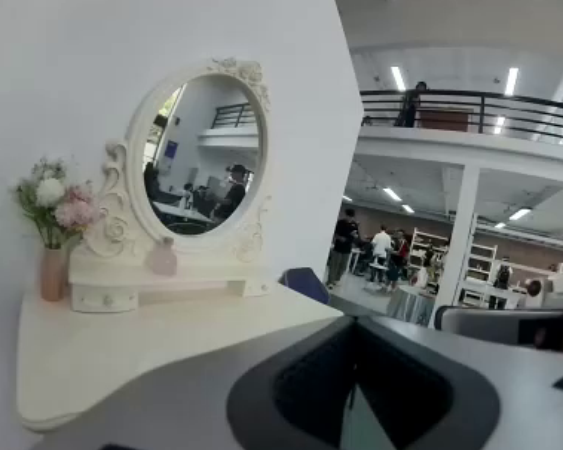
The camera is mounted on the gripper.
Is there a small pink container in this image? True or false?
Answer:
True.
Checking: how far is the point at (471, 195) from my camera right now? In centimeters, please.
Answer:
The image puts the point at (471, 195) at a depth of 221 cm.
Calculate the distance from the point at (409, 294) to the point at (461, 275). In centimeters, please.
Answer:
The 3D distance between the point at (409, 294) and the point at (461, 275) comes to 75 cm.
